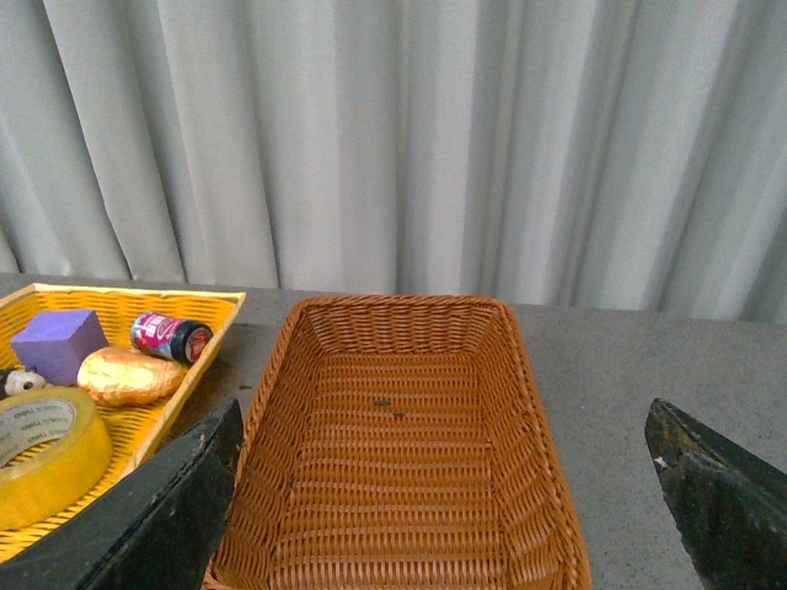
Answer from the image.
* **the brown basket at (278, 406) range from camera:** 43.5 centimetres.
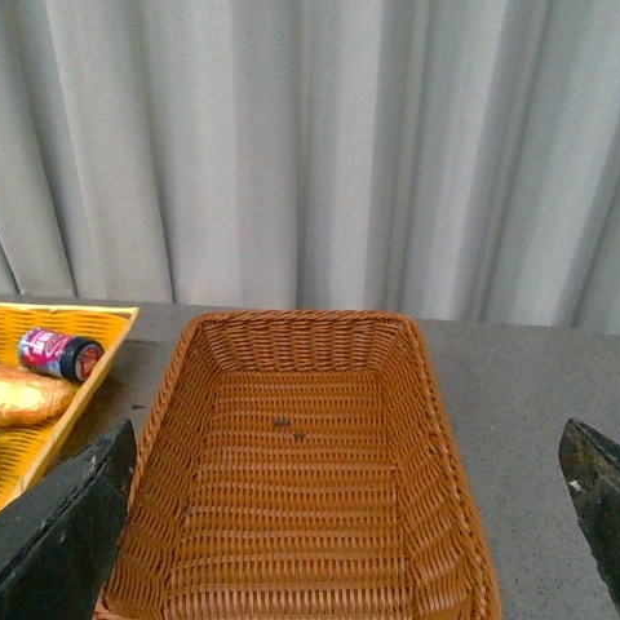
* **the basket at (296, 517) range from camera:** 40.3 centimetres.
